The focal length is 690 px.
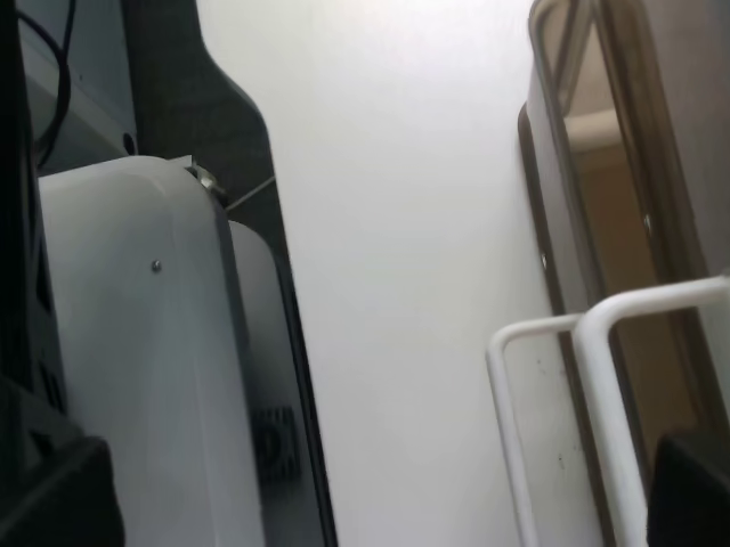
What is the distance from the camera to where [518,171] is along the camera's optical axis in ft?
1.047

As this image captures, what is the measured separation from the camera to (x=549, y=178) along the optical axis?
0.884ft

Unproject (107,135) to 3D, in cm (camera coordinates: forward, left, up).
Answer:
(107.1, 39.7, 21.4)

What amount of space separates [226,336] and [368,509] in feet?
0.836

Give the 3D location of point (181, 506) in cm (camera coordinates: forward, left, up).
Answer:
(49.1, 13.0, -16.3)

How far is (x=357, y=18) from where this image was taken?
13.74 inches

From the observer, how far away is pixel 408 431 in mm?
307

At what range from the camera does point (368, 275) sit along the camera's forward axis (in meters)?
0.323

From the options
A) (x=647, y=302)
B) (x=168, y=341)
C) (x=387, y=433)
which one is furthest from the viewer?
(x=168, y=341)

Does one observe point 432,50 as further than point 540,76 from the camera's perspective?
Yes

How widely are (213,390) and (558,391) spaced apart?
0.943ft

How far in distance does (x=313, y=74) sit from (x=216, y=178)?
0.916 m

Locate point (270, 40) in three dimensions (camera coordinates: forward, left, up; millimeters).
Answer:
(356, 49, 119)

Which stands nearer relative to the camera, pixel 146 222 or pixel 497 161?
pixel 497 161

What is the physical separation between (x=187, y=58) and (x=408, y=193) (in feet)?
3.526

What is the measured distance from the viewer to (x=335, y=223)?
33.0cm

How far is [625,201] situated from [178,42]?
3.791ft

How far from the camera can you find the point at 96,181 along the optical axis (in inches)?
21.55

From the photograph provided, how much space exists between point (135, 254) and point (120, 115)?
71.1cm

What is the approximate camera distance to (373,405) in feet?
1.022

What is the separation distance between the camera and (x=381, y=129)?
33.5 cm

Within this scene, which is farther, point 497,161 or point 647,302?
point 497,161

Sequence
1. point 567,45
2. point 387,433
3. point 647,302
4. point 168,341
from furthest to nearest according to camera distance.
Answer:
point 168,341 > point 387,433 > point 567,45 > point 647,302
